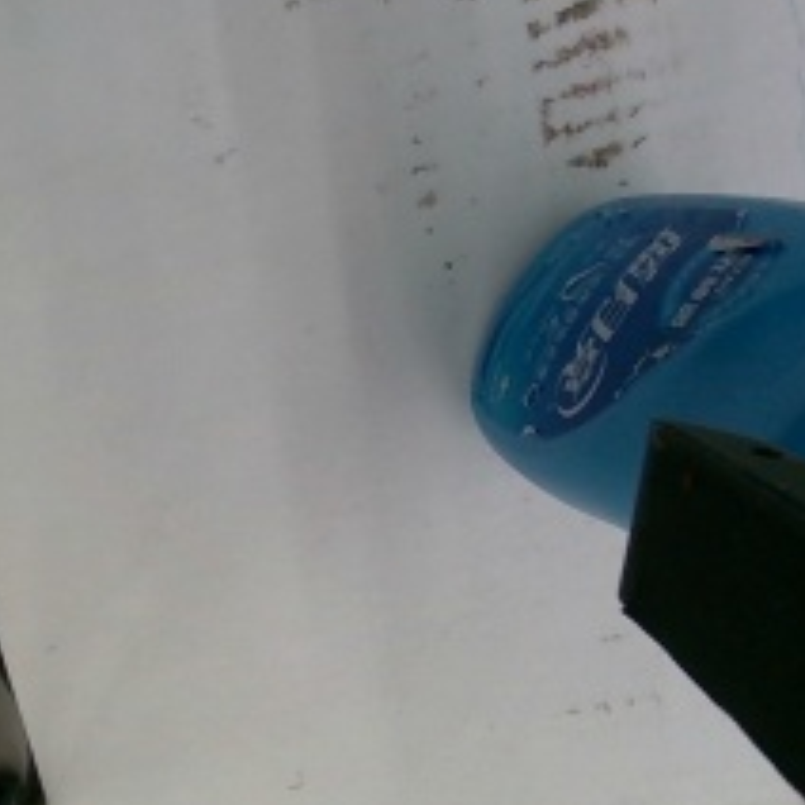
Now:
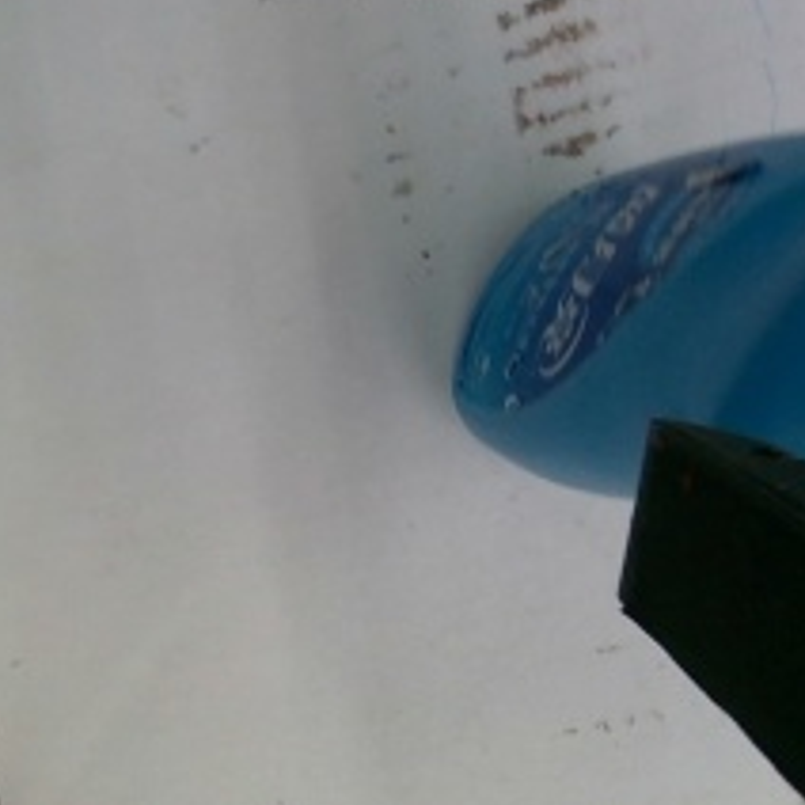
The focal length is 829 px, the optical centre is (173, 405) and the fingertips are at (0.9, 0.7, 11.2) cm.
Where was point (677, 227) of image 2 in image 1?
[696, 293]
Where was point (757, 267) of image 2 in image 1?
[771, 365]
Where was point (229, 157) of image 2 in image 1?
[255, 168]
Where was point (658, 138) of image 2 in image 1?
[684, 149]
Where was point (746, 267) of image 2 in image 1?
[761, 361]
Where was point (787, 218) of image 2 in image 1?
out of view
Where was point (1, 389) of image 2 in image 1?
[31, 392]
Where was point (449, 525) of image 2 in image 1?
[464, 525]
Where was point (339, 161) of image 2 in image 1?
[365, 172]
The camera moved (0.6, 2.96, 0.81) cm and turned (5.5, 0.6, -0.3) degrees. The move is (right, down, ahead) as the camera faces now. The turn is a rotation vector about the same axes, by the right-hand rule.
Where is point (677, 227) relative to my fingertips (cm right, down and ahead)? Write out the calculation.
Same point in image 1: (696, 293)
Lens distortion: small
Corrected for the turn = (696, 293) rotated by (-5.5, -0.6, 0.3) degrees = (680, 376)
Parallax in y = 376 - 227 = 149 px
Pixels from centre = 376 - 405 = -29 px
Depth = (focal length * move down - pixels from centre * move ahead) / parallax = (829 * 2.96 - (-29) * 0.81) / 149 = (2453.84 - (-23.49)) / 149 = 2477.33 / 149 = 16.6 cm
Right of the camera = (x - centre x) * depth / focal length = (677 - 173) * 16.6 / 829 = 10.1 cm
Down from the camera = (y - centre y) * depth / focal length = (227 - 405) * 16.6 / 829 = -3.6 cm
From the fingertips = (right, down, depth) - fingertips = (10.1, -3.6, 16.6) - (0.9, 0.7, 11.2) = (9.2, -4.3, 5.4) cm
Between the fingers? no
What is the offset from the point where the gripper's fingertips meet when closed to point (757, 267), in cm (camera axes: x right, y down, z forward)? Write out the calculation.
Same point in image 1: (771, 365)
Lens distortion: small
Corrected for the turn = (771, 365) rotated by (-5.5, -0.6, 0.3) degrees = (758, 448)
Parallax in y = 448 - 267 = 181 px
Pixels from centre = 448 - 405 = 43 px
Depth = (focal length * move down - pixels from centre * move ahead) / parallax = (829 * 2.96 - 43 * 0.81) / 181 = (2453.84 - 34.83) / 181 = 2419.01 / 181 = 13.4 cm
Right of the camera ≈ 9.6 cm
Down from the camera ≈ -2.3 cm
From the fingertips = (right, down, depth) - fingertips = (9.6, -2.3, 13.4) - (0.9, 0.7, 11.2) = (8.7, -3.0, 2.2) cm
Between the fingers? no
